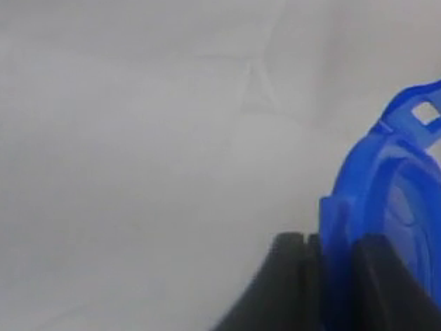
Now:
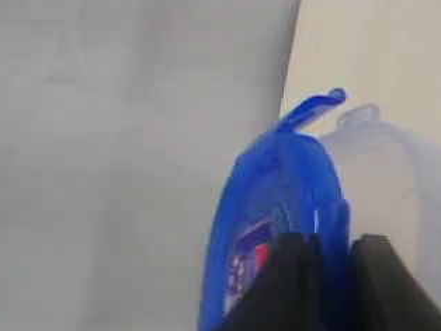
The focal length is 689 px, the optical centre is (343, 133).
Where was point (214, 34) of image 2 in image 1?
[390, 62]
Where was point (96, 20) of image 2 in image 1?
[281, 53]
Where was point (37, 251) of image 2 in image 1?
[229, 273]
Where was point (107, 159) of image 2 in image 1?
[291, 186]
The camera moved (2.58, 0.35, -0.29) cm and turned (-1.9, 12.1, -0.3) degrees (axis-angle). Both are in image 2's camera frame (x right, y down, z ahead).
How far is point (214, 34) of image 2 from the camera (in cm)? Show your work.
Match in image 1: (390, 62)
Lens distortion: small
Without the rotation = (390, 62) rotated by (1.9, -12.1, 0.3) degrees = (244, 38)
Parallax in x = 244 - 214 = 30 px
Pixels from centre = 244 - 343 = -99 px
Depth = (focal length * move right - pixels from centre * move ahead) / parallax = (689 * 2.58 - (-99) * (-0.29)) / 30 = (1777.62 - 28.71) / 30 = 1748.91 / 30 = 58.3 cm
